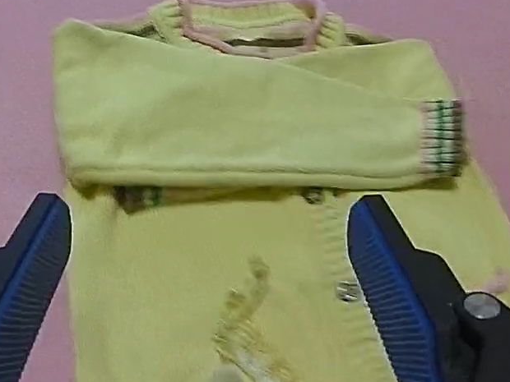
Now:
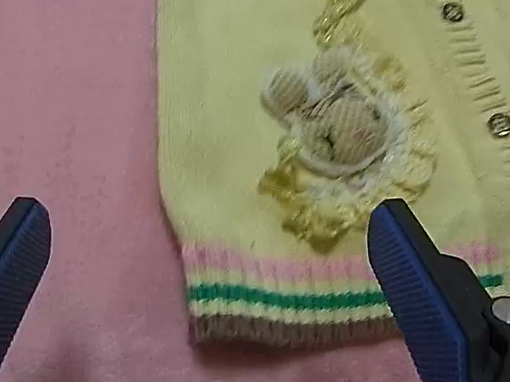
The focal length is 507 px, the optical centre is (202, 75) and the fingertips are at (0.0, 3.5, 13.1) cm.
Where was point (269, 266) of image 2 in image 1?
out of view
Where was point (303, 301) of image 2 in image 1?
out of view
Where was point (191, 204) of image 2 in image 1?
out of view
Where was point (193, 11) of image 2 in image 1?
[104, 343]
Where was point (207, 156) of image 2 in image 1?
out of view
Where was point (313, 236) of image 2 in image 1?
out of view
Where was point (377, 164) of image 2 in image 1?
out of view
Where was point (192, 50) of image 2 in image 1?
out of view
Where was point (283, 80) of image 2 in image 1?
out of view
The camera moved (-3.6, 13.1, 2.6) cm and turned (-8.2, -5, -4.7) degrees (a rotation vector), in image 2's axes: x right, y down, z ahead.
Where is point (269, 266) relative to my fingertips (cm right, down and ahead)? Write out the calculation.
Same point in image 1: out of view, so can't triangulate
Depth ≈ 17.1 cm
Right of the camera ≈ 2.4 cm
Down from the camera ≈ 6.8 cm
From the fingertips = (right, down, depth) - fingertips = (2.4, 6.8, 17.1) - (0.0, 3.5, 13.1) = (2.4, 3.3, 4.0) cm
Between the fingers? no
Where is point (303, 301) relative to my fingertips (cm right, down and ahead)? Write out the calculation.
Same point in image 1: out of view, so can't triangulate
Depth ≈ 16.5 cm
Right of the camera ≈ 3.6 cm
Down from the camera ≈ 8.1 cm
From the fingertips = (right, down, depth) - fingertips = (3.6, 8.1, 16.5) - (0.0, 3.5, 13.1) = (3.6, 4.6, 3.4) cm
Between the fingers? no
